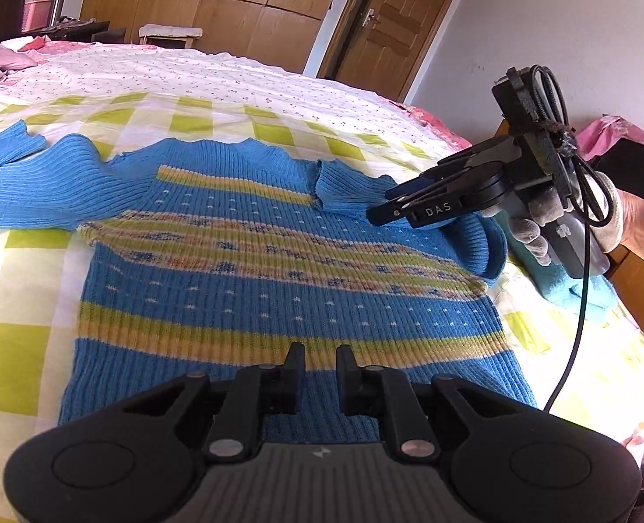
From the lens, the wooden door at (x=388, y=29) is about 2.317 metres away.
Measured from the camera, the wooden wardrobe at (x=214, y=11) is 1.600 metres away.
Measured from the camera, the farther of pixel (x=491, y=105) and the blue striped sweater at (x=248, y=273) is pixel (x=491, y=105).
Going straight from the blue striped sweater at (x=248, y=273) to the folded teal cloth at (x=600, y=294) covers 0.536 metres.
